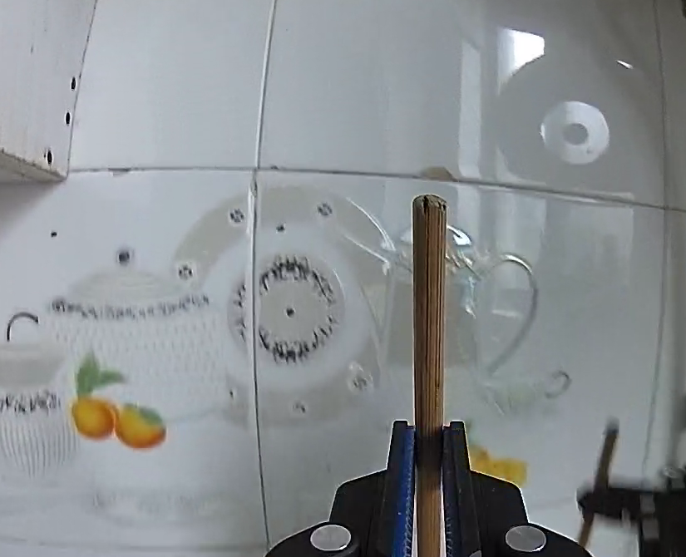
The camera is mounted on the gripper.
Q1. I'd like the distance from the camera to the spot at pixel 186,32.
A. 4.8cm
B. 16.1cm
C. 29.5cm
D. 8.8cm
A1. C

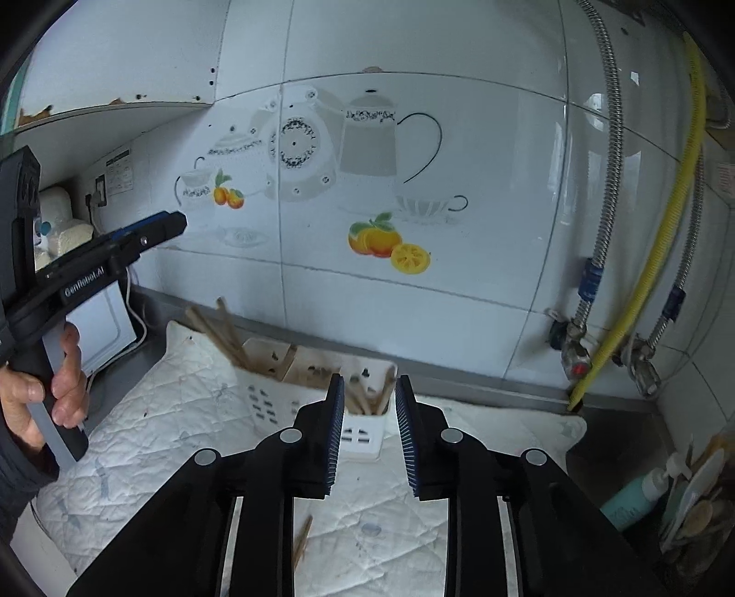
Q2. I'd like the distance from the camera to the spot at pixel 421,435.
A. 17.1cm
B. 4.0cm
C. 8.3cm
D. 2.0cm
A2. C

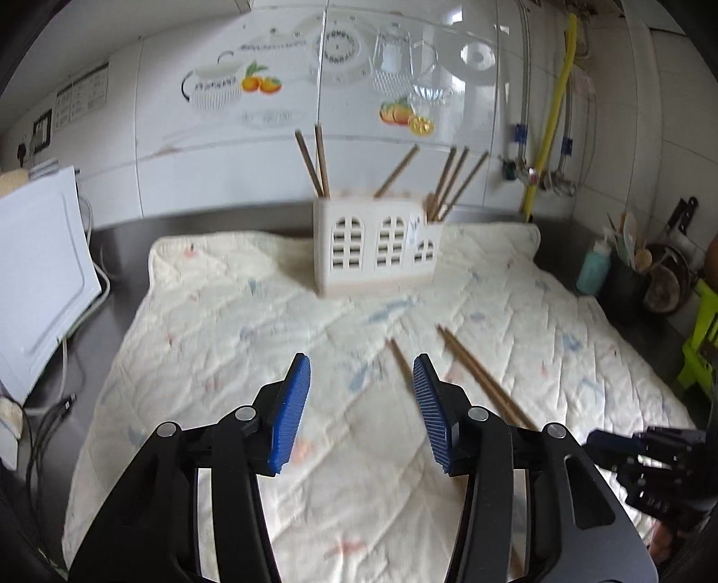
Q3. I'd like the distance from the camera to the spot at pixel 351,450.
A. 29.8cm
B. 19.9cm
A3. B

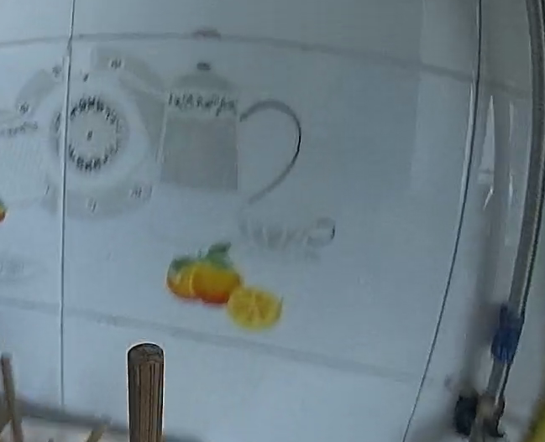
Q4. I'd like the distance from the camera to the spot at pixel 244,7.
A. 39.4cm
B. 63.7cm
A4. A

